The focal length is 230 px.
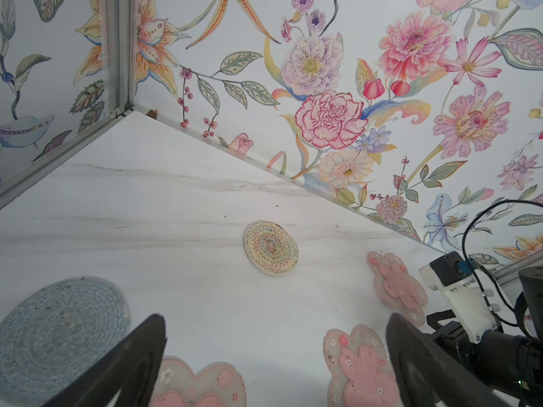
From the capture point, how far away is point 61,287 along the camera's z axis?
26.0 cm

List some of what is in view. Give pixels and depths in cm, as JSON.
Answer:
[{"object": "grey knitted coaster", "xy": [57, 338], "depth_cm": 23.4}]

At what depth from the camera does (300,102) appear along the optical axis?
50.1 centimetres

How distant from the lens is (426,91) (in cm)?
46.1

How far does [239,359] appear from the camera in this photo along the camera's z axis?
28.9 cm

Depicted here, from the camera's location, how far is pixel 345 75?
18.10 inches

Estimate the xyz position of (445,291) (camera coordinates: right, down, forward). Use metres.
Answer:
(0.222, 0.105, 0.289)

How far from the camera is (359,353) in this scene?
360 mm

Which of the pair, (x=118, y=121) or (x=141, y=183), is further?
(x=118, y=121)

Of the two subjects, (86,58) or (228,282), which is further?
(86,58)

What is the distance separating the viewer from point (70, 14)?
34.5cm

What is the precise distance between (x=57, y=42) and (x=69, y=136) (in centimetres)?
15.7

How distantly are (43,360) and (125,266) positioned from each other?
4.07 inches

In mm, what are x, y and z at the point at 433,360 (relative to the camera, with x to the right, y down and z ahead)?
(50, 45, 70)

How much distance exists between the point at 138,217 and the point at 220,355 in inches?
8.51

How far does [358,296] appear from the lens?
43.1 cm

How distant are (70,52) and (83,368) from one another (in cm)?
42.9
